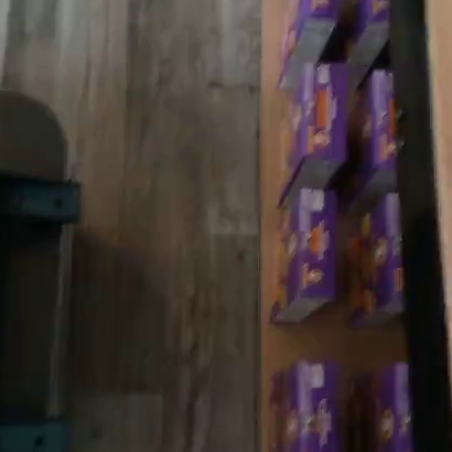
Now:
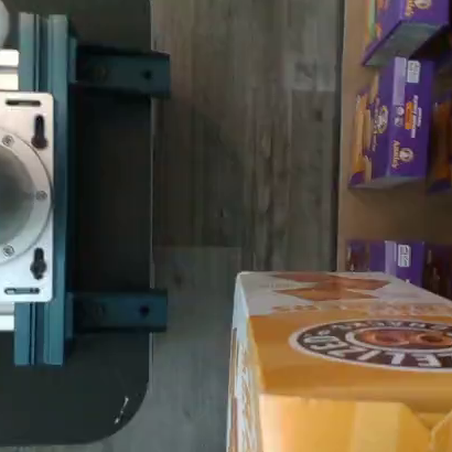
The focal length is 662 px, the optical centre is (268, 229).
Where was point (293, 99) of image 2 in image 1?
[217, 243]
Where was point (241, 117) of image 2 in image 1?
[166, 261]
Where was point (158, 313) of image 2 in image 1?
[54, 443]
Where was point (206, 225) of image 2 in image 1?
[130, 370]
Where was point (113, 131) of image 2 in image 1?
[21, 258]
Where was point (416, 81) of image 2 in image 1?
[321, 207]
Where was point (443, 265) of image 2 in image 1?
[368, 394]
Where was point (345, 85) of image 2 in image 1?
[264, 225]
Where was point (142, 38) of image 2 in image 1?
[55, 169]
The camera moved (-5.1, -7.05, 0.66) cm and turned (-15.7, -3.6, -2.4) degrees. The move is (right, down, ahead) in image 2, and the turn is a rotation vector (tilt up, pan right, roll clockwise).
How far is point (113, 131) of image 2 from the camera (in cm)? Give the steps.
Same point in image 1: (21, 258)
Lens distortion: small
Without the rotation = (21, 258) rotated by (15.7, 3.6, 2.4) degrees = (64, 65)
Disparity in y = 65 - 131 = -66 px
Pixels from centre = 65 - 229 = -164 px
Depth = (focal length * move down - pixels from centre * move ahead) / disparity = (662 * (-7.05) - (-164) * 0.66) / (-66) = (-4667.1 - (-108.24)) / (-66) = -4558.86 / (-66) = 69.1 cm
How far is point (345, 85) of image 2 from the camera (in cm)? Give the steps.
Same point in image 1: (264, 225)
Lens distortion: small
Without the rotation = (264, 225) rotated by (15.7, 3.6, 2.4) degrees = (311, 39)
Disparity in y = 39 - 85 = -46 px
Pixels from centre = 39 - 229 = -190 px
Depth = (focal length * move down - pixels from centre * move ahead) / disparity = (662 * (-7.05) - (-190) * 0.66) / (-46) = (-4667.1 - (-125.4)) / (-46) = -4541.7 / (-46) = 98.7 cm
